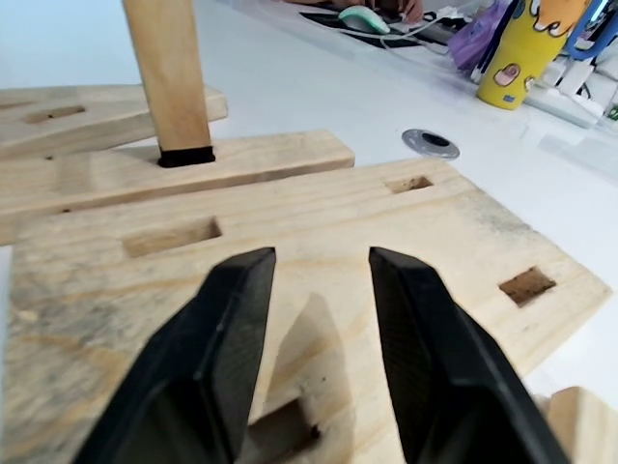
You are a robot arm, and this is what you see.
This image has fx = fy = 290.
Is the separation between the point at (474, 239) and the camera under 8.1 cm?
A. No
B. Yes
A
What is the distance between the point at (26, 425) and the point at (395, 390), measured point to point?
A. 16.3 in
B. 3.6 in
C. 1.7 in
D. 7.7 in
B
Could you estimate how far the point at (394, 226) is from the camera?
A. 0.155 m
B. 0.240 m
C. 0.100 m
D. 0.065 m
A
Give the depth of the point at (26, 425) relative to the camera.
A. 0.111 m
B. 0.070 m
B
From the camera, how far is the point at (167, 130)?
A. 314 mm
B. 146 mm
B
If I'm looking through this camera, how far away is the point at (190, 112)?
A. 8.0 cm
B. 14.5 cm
B
